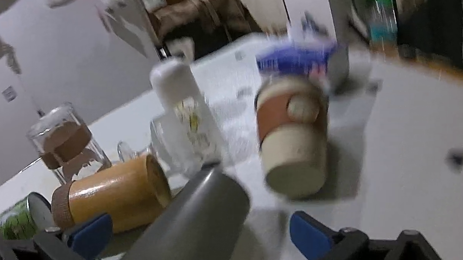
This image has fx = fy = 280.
Query: For someone facing the camera, would it be right to tell them the matt grey metal cup @ 194,222 is on their left compared to the glossy wooden-looking tumbler @ 118,196?
Result: yes
Query: If you guide a person sharing the camera's view toward the glossy wooden-looking tumbler @ 118,196 by clock directions, with 12 straight ahead, is it closer to 9 o'clock or 3 o'clock?
Result: 9 o'clock
